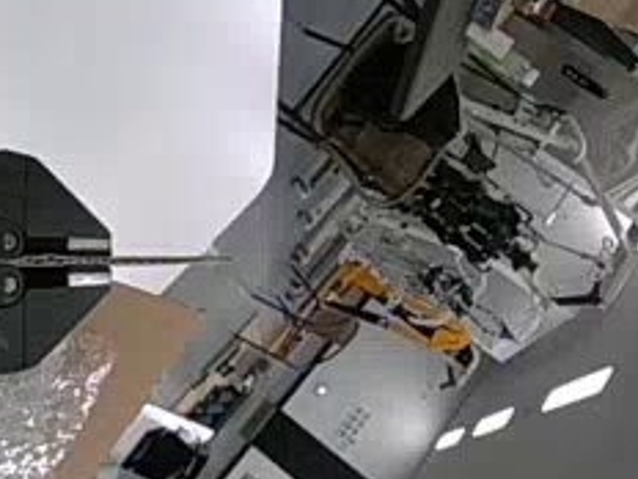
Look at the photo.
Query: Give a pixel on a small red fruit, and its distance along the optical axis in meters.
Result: No small red fruit in this image.
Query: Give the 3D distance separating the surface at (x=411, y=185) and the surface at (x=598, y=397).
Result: 3.80 meters.
